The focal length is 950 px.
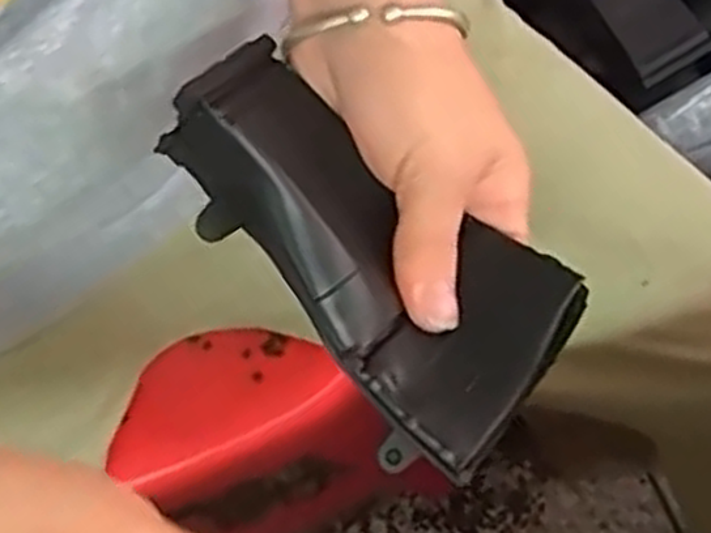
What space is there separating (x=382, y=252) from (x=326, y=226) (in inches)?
1.10

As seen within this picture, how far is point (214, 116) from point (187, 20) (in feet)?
0.217

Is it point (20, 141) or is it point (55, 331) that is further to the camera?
point (55, 331)

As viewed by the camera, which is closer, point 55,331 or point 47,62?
point 47,62

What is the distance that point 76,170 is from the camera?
32.8 centimetres

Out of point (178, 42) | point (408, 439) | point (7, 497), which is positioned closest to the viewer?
point (7, 497)

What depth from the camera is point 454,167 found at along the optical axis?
0.295 m

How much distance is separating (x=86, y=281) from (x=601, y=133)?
25.2cm

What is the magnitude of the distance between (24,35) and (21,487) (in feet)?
0.430

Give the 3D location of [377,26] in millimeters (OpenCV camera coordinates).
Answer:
(7, -73, 290)

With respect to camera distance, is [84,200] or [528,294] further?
[84,200]

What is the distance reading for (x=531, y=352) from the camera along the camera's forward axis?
11.82 inches

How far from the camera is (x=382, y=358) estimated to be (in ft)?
0.952

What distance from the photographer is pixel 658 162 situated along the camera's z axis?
47.1 cm

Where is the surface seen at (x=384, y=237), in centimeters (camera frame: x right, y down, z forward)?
(1.0, -1.0, 31.1)

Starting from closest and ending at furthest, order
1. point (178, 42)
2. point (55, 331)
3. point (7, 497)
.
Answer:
point (7, 497) < point (178, 42) < point (55, 331)

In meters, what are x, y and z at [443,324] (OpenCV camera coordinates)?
(0.028, 0.019, 0.307)

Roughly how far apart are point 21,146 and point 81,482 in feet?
0.373

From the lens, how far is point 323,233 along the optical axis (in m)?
0.289

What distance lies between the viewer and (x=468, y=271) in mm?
314

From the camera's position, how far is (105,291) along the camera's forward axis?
396 mm

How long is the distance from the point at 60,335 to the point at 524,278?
0.197 m

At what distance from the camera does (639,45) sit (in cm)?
54.0
